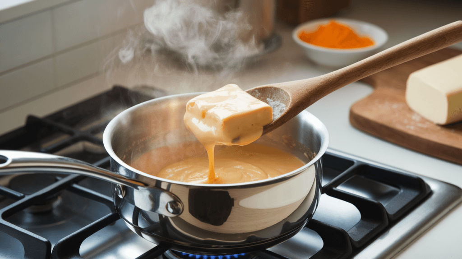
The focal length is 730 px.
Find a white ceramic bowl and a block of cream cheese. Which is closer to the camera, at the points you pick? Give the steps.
White ceramic bowl: at (338, 53), depth ≈ 86.1 cm
Block of cream cheese: at (227, 116), depth ≈ 55.4 cm
Comparison: 55.4 < 86.1
Closer to the camera: block of cream cheese
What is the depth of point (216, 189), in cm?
47.7
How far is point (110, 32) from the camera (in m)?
0.854
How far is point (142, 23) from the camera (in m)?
0.892
